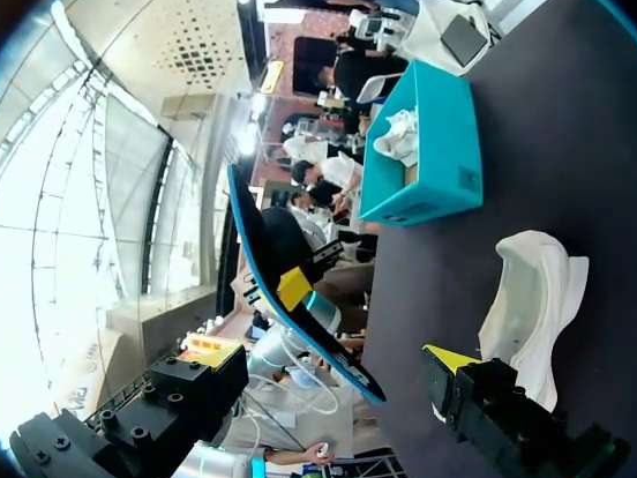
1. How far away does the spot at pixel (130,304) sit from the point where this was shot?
Approximately 158.5 inches.
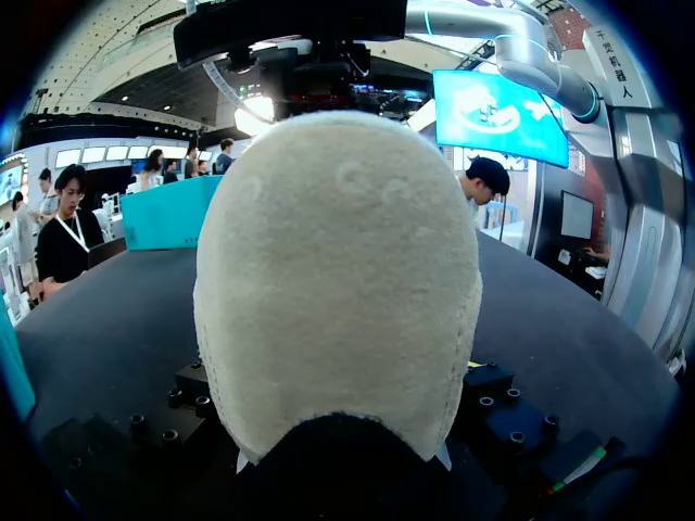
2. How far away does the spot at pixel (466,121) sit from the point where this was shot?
Approximately 48.2 inches.
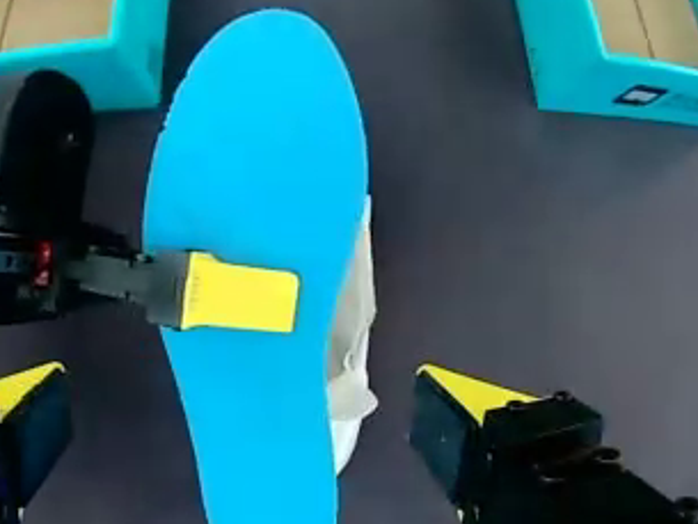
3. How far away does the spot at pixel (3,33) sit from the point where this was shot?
Approximately 16.3 inches.
